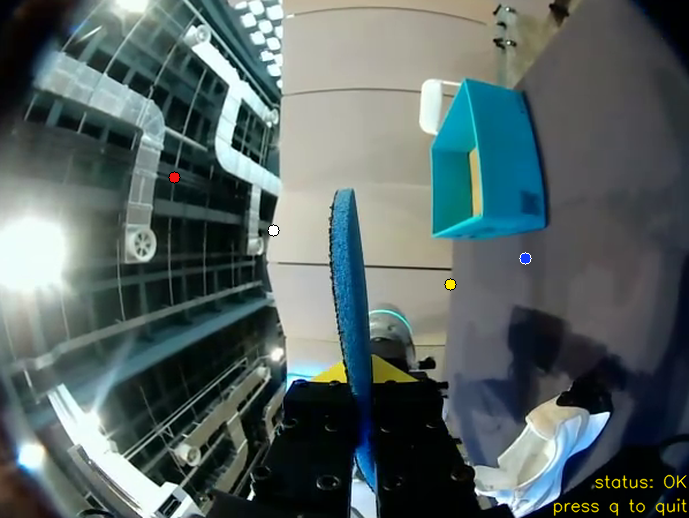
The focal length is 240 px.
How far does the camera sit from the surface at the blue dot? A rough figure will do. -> 0.4 m
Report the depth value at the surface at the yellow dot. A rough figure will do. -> 1.7 m
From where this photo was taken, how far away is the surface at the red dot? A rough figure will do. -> 3.5 m
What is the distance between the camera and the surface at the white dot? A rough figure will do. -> 1.8 m
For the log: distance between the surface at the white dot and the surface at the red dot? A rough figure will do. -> 3.4 m
